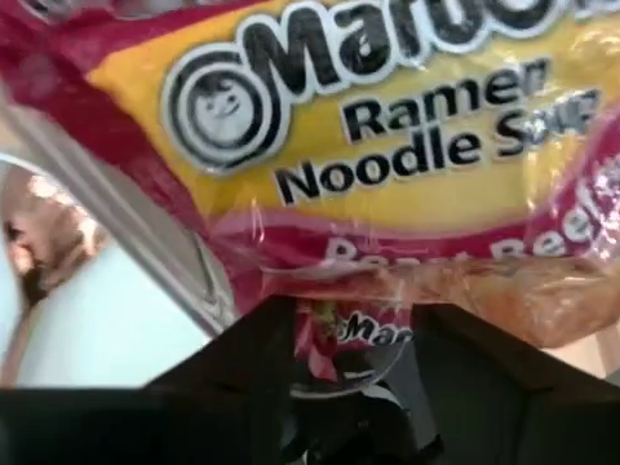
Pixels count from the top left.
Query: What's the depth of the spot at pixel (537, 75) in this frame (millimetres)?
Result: 67 mm
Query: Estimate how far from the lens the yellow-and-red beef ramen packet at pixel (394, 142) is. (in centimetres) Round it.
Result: 7 cm
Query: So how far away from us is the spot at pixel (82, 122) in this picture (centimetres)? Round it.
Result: 8 cm
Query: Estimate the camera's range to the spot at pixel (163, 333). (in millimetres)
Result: 214 mm
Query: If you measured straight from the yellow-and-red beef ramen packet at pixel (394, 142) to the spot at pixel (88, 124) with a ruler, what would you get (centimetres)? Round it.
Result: 5 cm
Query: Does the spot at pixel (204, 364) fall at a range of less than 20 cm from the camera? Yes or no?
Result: yes
